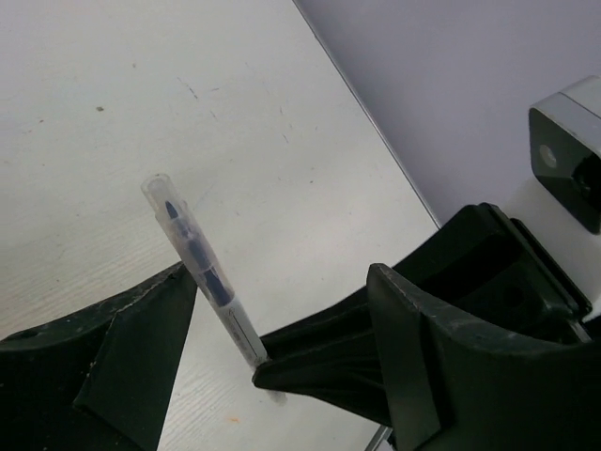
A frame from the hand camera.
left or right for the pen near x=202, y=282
left
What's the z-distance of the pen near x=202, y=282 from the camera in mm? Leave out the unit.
139
